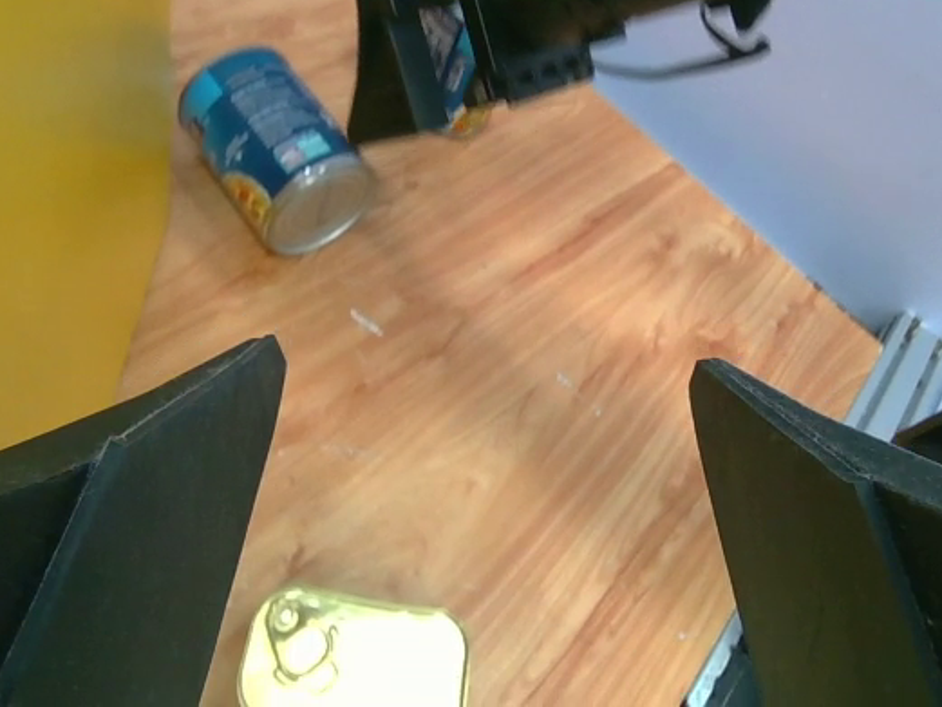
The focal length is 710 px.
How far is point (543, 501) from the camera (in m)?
0.440
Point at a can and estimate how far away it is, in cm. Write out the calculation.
Pixel: (282, 160)
Opposite edges: (210, 63), (339, 235)
Apparent size = sqrt((339 - 210)^2 + (235 - 63)^2) = 215 px
Physical size ≈ 13.6 cm
Distance from the camera = focal length * physical size / apparent size = 710 * 13.6 / 215 = 44.9 cm
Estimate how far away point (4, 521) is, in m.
0.066
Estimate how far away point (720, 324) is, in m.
0.585
